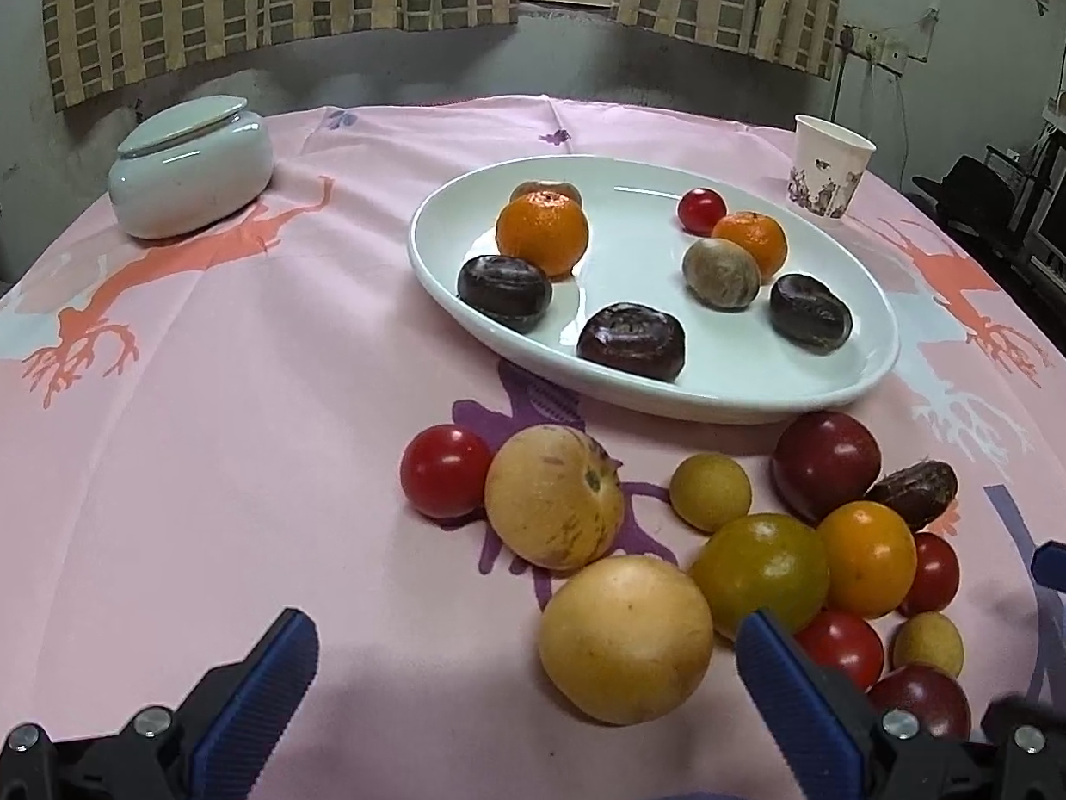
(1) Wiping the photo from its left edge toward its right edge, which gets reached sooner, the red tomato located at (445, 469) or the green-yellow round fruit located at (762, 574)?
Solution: the red tomato
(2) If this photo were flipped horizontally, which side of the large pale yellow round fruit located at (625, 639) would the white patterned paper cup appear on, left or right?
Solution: left
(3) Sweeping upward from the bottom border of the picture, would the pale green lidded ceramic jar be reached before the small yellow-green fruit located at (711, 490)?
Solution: no
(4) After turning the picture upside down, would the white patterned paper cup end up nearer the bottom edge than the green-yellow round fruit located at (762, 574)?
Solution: yes
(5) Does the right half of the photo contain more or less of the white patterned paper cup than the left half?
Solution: more
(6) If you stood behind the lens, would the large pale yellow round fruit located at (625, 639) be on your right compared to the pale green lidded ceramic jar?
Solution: yes
